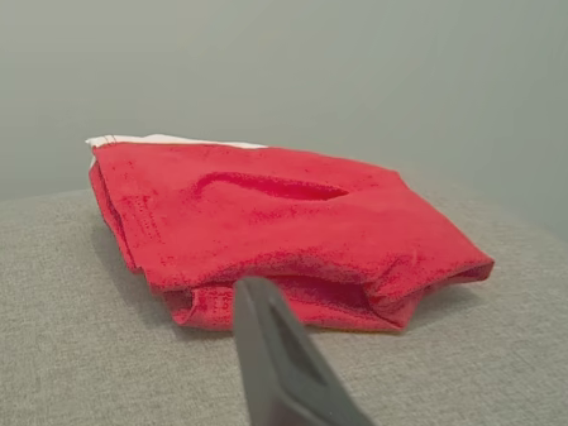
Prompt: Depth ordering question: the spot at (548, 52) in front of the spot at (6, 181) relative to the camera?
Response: No.

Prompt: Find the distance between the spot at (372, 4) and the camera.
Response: It's 76.0 centimetres away.

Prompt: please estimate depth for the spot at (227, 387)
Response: 25.0 centimetres or so.

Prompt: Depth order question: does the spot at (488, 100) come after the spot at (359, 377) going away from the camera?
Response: Yes.

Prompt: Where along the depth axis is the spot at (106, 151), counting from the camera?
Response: Roughly 34.3 centimetres.

